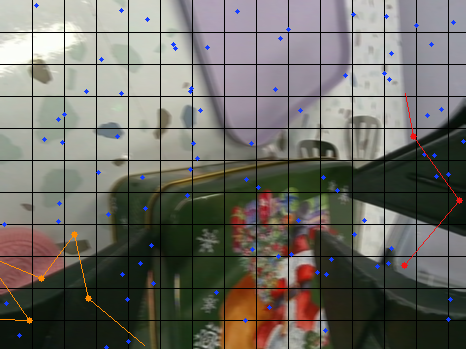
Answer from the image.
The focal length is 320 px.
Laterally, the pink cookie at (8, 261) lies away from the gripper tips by 101 millimeters left.
